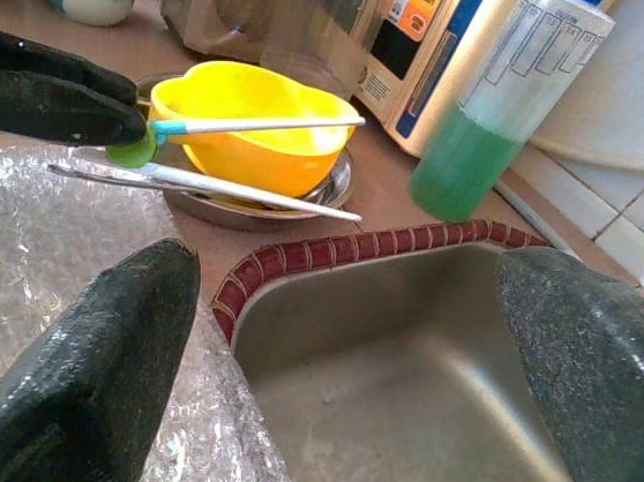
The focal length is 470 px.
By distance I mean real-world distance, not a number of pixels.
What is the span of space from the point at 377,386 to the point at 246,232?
0.228 m

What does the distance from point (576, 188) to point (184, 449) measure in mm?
446

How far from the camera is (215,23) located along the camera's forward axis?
40.4 centimetres

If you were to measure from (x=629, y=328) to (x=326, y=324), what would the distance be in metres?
0.299

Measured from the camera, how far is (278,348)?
0.348 metres

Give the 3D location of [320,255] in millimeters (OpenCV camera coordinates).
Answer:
(-2, 9, 301)

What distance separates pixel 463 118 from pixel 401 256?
0.367 ft

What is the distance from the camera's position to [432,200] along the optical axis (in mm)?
375

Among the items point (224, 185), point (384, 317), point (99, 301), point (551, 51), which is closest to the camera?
point (99, 301)

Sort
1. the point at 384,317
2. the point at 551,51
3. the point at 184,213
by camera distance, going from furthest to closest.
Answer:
the point at 384,317 → the point at 551,51 → the point at 184,213

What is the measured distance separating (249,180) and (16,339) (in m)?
0.137

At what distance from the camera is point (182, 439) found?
0.165 metres

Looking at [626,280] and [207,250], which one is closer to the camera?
[207,250]

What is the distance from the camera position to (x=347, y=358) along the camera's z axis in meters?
0.417

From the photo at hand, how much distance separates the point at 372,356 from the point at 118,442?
15.26 inches

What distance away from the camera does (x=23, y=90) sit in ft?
0.539

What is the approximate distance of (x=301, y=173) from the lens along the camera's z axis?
0.890ft

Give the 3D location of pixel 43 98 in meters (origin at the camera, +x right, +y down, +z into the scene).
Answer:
(-0.105, -0.054, 0.169)

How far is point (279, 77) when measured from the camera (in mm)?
327

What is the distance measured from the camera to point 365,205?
355 millimetres

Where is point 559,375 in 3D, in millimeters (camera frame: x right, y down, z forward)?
(39, 22, 78)

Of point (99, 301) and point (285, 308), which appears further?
point (285, 308)

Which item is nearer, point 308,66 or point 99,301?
point 99,301
